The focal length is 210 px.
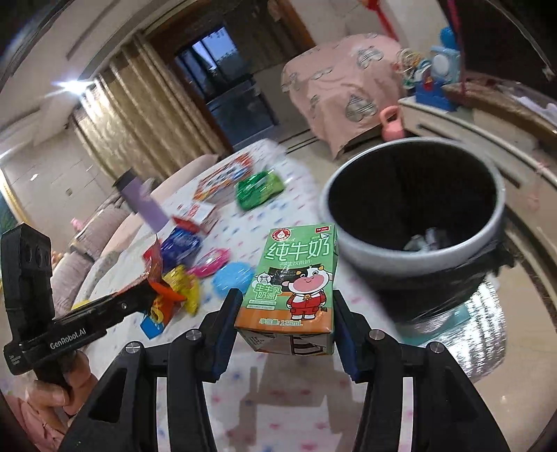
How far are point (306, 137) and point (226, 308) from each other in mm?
2318

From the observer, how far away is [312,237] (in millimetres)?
133

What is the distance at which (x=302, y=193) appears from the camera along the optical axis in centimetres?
31.3

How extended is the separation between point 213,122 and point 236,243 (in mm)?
2337

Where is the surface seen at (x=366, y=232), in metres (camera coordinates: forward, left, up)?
(0.303, -0.125, 0.009)

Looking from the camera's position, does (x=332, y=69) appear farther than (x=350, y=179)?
Yes

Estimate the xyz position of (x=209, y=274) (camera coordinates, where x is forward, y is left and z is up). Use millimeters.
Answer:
(277, 101, -48)

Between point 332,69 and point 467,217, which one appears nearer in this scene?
point 467,217

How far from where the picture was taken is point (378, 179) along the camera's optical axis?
0.278m

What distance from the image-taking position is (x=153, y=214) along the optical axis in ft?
1.696

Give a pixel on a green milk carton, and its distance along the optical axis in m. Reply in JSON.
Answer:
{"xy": [296, 278], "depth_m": 0.112}

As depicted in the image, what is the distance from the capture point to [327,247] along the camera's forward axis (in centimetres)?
12.4

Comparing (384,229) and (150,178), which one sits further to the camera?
(150,178)

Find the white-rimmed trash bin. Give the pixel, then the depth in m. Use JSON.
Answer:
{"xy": [411, 257], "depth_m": 0.130}

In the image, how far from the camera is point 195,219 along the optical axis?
1.184 feet

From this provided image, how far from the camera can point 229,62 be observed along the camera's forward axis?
2.589 metres

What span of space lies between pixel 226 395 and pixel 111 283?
1.885 ft

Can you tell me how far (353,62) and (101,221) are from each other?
284.9 centimetres

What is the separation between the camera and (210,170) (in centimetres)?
70.4
